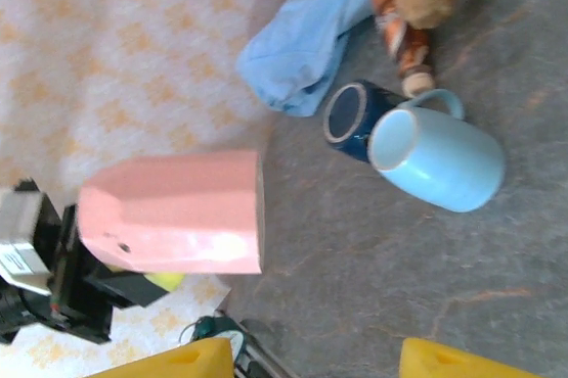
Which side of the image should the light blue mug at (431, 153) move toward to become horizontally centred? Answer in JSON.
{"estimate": "left"}
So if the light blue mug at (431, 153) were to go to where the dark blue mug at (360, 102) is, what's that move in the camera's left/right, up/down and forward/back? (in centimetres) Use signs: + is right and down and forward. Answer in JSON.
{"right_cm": -4.7, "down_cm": -6.7, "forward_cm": 9.8}
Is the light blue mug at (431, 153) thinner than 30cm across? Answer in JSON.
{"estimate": true}
